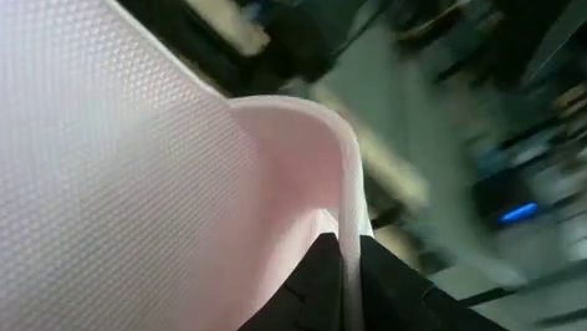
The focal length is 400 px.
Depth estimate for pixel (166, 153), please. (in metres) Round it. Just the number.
0.15
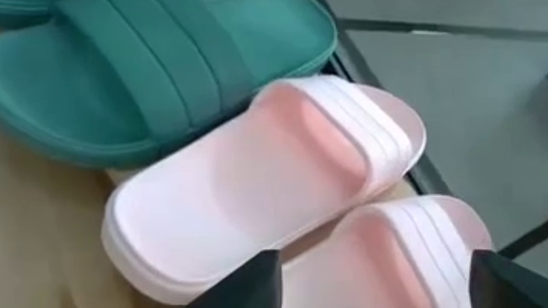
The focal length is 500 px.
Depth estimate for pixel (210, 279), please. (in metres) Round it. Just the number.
0.25
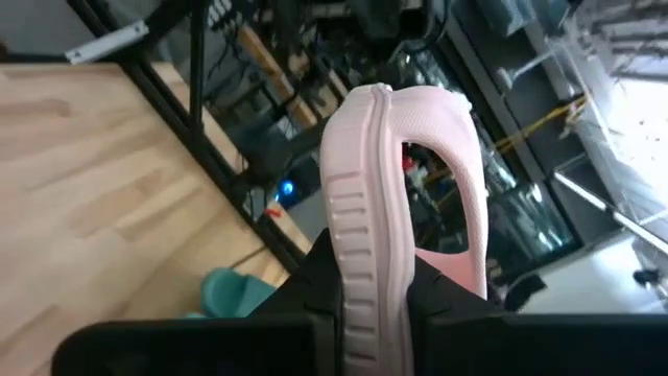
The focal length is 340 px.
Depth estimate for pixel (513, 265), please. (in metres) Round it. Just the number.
4.55
